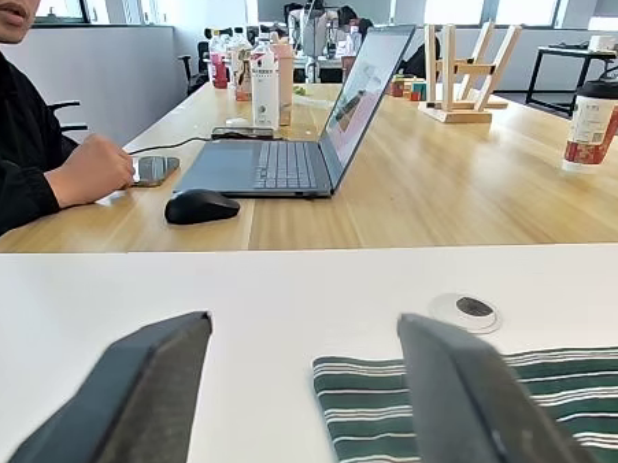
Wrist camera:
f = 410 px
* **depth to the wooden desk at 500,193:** 0.631 m.
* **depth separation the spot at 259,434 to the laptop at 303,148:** 0.574 m.
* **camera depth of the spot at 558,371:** 0.278 m.
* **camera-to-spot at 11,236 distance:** 0.488 m.
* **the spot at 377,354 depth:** 0.287 m.
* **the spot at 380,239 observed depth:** 0.482 m.
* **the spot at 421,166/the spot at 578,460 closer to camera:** The spot at 578,460.
